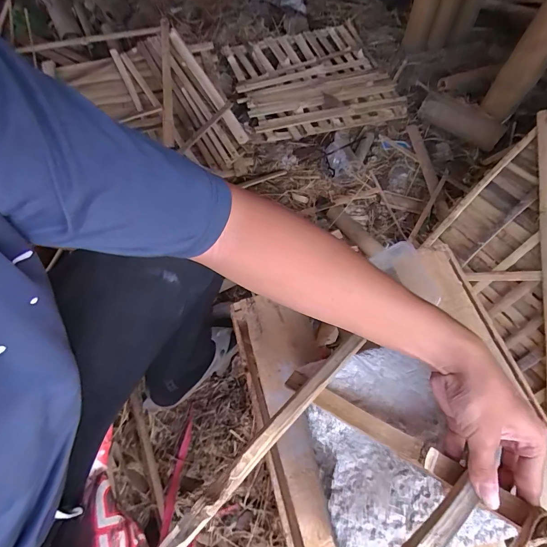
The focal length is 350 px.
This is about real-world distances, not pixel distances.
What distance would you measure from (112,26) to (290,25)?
626mm

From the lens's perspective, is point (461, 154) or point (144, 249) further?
point (461, 154)

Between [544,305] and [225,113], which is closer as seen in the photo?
[544,305]

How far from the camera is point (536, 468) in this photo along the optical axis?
28.9cm

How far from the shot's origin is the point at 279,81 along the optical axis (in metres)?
1.178

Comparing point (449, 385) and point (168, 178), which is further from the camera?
point (449, 385)

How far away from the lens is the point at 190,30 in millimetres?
1275

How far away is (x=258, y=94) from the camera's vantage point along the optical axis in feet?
3.704

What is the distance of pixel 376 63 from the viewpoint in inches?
50.05

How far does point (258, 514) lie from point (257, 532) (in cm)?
2.9

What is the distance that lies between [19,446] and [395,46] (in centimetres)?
166.3

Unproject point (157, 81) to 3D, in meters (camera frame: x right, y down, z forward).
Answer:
(-0.334, -0.554, 0.992)

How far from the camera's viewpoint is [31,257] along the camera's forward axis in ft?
0.842

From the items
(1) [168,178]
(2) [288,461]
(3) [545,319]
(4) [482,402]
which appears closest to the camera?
(1) [168,178]

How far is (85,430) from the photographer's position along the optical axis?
0.433 m

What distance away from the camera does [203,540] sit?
2.230 ft

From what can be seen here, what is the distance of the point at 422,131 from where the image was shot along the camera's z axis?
1113 millimetres

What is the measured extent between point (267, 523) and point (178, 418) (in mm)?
272

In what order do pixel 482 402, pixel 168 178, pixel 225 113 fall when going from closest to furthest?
pixel 168 178 → pixel 482 402 → pixel 225 113

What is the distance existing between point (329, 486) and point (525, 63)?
3.769 ft

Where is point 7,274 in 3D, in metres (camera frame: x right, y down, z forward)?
(-0.166, 0.000, 0.221)

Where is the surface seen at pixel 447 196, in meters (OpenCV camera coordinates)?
(0.504, -0.224, 0.982)

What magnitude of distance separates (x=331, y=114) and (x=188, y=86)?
0.446m
